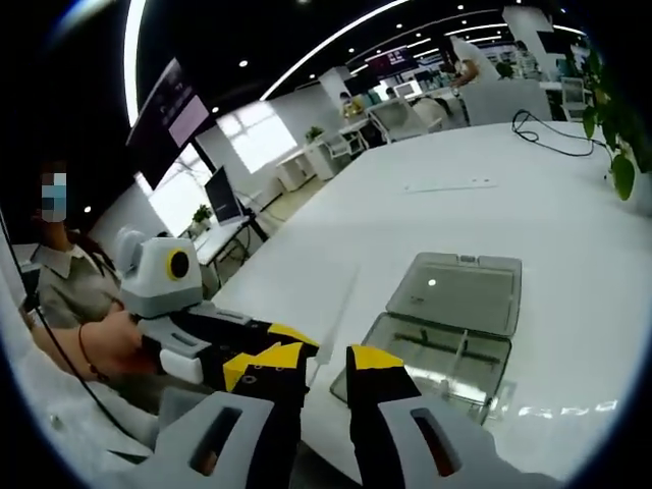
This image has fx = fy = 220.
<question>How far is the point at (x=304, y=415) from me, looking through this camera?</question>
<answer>8.9 in.</answer>
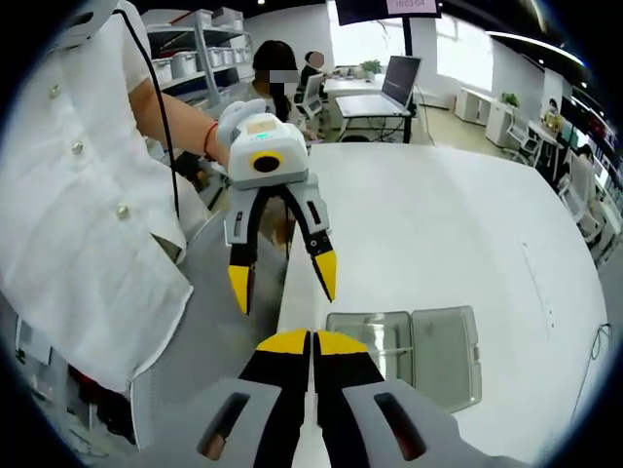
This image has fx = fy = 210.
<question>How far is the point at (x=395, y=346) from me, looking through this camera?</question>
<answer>10.3 in.</answer>
